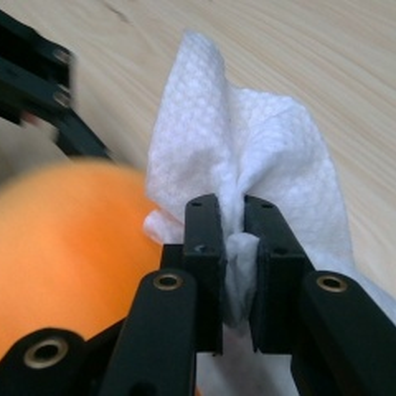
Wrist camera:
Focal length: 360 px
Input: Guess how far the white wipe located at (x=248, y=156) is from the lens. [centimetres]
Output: 11.4
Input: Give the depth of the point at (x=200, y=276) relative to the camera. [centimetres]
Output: 7.2
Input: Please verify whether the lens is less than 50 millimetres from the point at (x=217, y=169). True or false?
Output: False
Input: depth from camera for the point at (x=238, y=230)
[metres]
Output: 0.097
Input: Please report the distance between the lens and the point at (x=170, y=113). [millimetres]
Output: 114
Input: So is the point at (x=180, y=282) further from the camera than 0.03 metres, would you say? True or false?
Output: True
